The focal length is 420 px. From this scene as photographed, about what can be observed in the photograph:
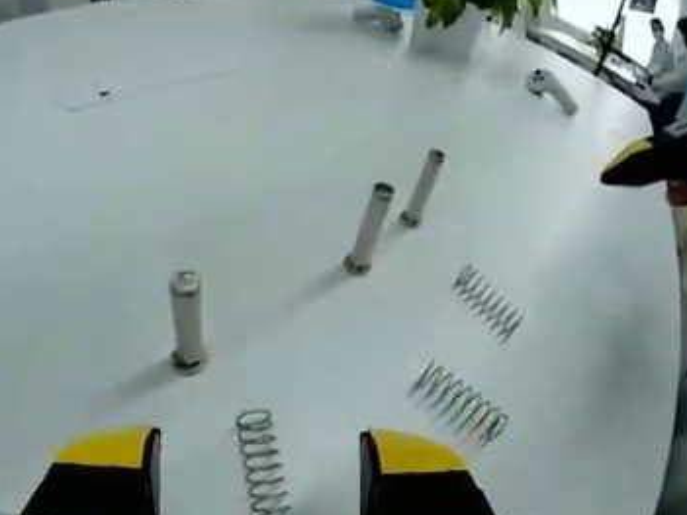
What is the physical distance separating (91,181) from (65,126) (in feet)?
0.346

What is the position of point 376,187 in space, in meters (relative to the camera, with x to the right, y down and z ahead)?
(0.018, -0.037, 0.216)

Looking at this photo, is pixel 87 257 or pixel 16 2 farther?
pixel 16 2

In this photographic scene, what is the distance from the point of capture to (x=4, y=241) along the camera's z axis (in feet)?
0.641

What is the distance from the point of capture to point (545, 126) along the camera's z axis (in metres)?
0.590

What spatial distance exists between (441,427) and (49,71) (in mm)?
559

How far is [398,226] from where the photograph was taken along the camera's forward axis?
296 mm

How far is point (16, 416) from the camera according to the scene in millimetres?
132

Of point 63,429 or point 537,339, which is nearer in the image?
point 63,429

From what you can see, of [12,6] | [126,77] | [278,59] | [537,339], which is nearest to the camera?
[537,339]

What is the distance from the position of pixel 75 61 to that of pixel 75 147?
10.07 inches

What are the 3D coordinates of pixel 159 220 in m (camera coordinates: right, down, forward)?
(-0.117, -0.024, 0.244)

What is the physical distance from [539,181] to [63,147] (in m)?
0.475

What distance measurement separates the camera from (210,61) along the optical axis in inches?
18.66

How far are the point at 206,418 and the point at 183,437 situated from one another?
0.014 metres

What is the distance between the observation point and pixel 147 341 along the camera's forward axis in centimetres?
18.2

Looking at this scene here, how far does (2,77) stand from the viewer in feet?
1.189

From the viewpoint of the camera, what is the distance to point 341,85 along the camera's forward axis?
488 millimetres

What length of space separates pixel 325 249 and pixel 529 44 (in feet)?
5.621

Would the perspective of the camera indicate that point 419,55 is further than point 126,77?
Yes

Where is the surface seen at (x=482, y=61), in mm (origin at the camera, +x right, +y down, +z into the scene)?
(332, -431, 829)

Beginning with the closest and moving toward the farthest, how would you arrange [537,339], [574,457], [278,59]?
[574,457] → [537,339] → [278,59]

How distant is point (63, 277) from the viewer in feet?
0.632
